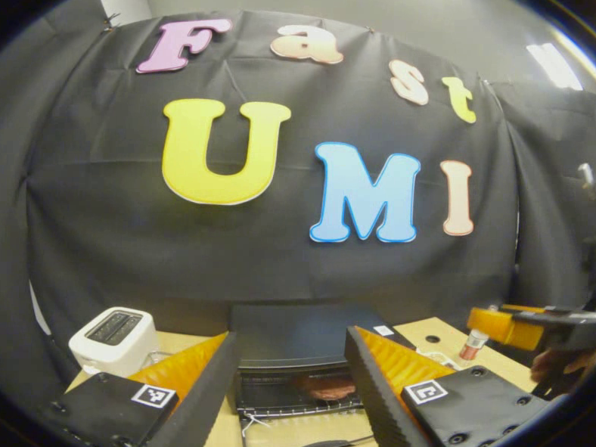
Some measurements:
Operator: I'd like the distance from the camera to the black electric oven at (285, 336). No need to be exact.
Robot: 0.41 meters
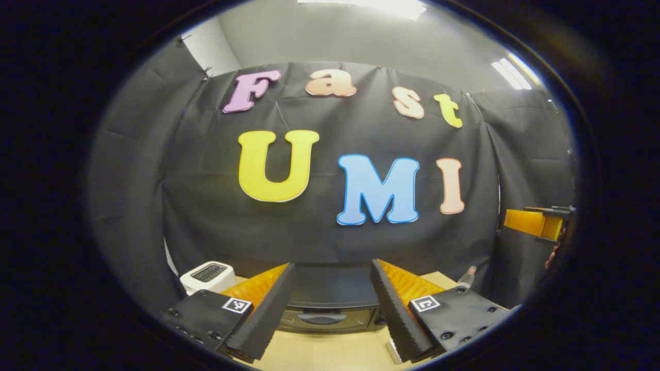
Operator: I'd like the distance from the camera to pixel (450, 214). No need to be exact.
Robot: 0.65 meters
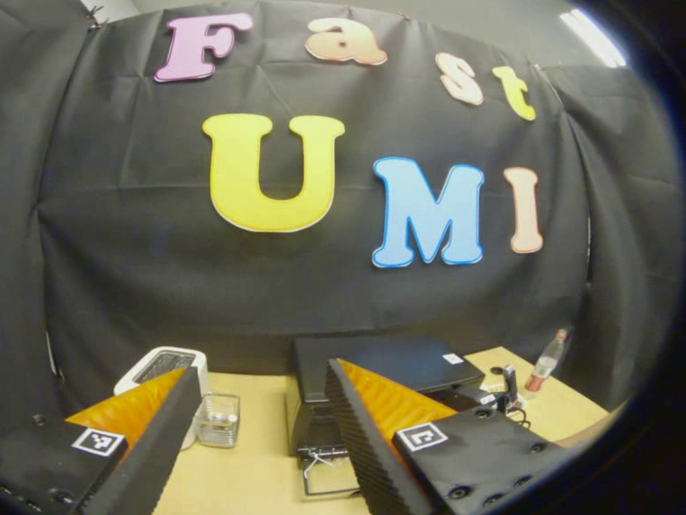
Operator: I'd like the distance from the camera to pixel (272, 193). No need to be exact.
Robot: 0.65 meters
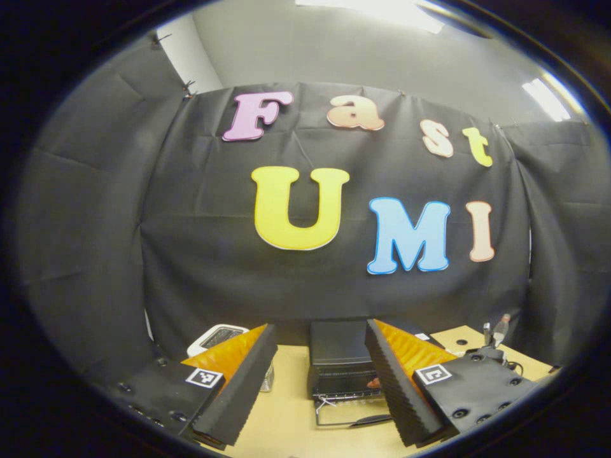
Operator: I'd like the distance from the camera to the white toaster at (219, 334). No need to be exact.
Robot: 0.50 meters
